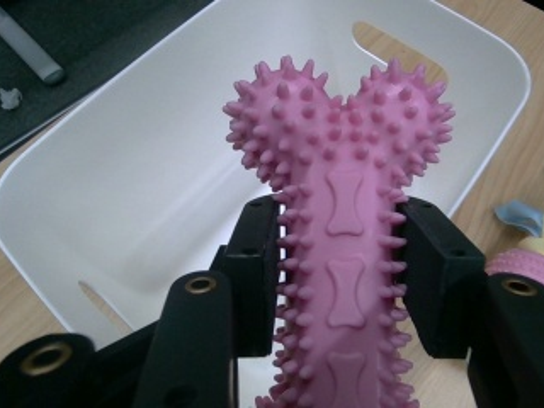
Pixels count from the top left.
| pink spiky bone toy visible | 1 |
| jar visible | 0 |
